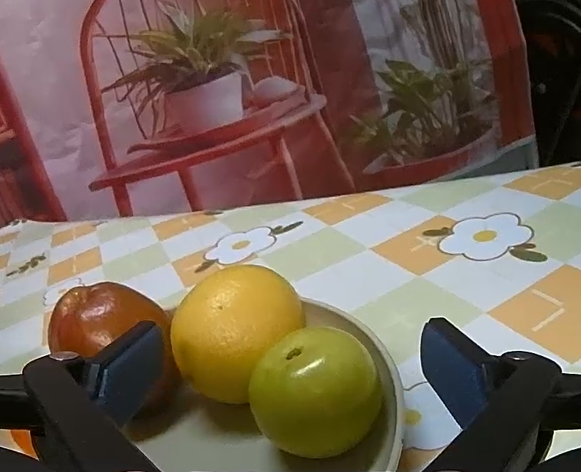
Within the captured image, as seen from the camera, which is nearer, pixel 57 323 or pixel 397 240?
pixel 57 323

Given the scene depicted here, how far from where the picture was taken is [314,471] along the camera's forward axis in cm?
17.4

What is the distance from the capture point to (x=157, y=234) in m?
0.467

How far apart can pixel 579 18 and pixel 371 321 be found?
103.1 centimetres

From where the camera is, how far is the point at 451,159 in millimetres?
1105

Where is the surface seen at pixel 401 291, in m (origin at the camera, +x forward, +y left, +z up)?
(0.275, -0.058, -0.029)

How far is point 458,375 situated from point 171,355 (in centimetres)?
14.7

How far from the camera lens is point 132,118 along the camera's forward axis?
2.899ft

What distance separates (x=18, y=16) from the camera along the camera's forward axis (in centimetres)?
75.9

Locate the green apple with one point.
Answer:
[315,391]

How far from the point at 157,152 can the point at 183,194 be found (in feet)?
0.300

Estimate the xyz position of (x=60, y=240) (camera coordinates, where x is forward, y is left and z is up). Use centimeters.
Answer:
(54.2, 24.8, -0.7)

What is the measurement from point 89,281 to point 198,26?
1.982ft

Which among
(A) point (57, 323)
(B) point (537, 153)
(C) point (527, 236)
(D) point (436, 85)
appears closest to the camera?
(A) point (57, 323)

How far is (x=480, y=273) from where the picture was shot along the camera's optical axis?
10.43 inches

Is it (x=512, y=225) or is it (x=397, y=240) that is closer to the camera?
(x=512, y=225)

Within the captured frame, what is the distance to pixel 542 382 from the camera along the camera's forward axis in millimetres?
85

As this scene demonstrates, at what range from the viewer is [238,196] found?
98.9 centimetres
